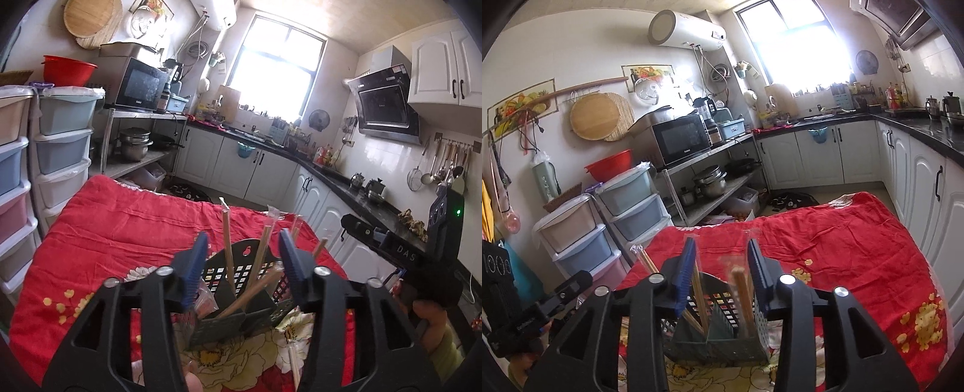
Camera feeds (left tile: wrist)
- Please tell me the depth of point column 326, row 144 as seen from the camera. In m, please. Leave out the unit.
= 2.24
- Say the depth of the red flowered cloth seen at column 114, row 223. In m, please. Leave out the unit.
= 0.35
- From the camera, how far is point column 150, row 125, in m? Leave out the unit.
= 1.72
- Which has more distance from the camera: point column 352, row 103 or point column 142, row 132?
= point column 352, row 103
